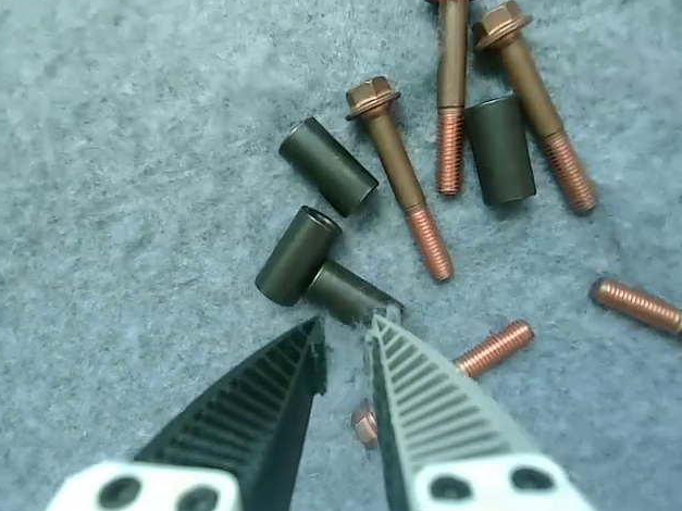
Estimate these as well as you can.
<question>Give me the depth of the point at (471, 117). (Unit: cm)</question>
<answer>16.6 cm</answer>
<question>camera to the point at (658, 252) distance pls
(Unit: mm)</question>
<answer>176 mm</answer>
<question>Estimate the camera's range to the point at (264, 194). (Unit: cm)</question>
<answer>18.7 cm</answer>
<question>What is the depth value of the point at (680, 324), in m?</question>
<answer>0.171 m</answer>
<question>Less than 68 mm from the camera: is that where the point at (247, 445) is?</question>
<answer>no</answer>
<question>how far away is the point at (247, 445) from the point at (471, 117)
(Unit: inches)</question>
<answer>5.0 in</answer>
